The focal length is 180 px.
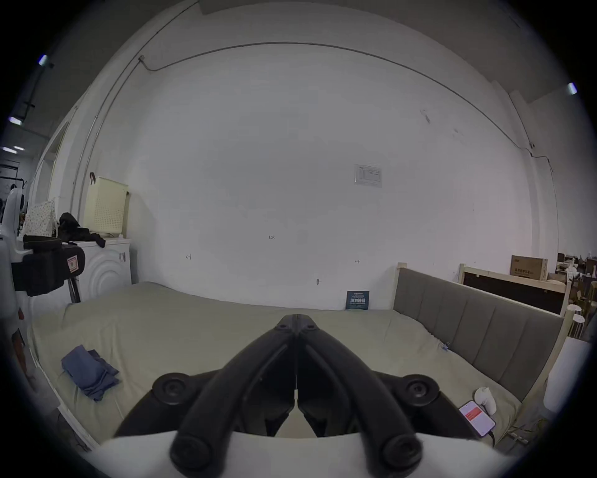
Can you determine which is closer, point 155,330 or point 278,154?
point 155,330

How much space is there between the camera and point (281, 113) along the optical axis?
1177 mm

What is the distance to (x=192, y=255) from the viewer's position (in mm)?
1182

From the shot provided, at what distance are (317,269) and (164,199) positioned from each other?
135.6 centimetres

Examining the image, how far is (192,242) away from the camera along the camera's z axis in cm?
118.3

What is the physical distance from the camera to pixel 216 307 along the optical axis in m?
0.974

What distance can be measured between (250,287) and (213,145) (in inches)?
44.92

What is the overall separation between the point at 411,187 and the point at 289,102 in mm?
1210

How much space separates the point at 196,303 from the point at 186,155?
45.90 inches

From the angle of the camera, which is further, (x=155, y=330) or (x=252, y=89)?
(x=252, y=89)

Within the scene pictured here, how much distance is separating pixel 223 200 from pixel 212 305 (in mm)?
728

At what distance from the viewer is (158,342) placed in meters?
0.486

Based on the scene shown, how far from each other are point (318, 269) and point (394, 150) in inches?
45.08

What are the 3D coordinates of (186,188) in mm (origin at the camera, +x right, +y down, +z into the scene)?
(-888, -400, 1179)

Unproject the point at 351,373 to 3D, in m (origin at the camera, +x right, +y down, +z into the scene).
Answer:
(0.021, 0.052, 0.054)

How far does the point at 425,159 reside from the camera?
121.4 centimetres

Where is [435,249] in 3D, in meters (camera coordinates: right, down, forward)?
(1.169, 0.084, 1.221)

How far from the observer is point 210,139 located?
1173mm

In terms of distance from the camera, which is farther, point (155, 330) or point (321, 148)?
point (321, 148)

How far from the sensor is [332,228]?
1.201m

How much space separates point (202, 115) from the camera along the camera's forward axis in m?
1.169
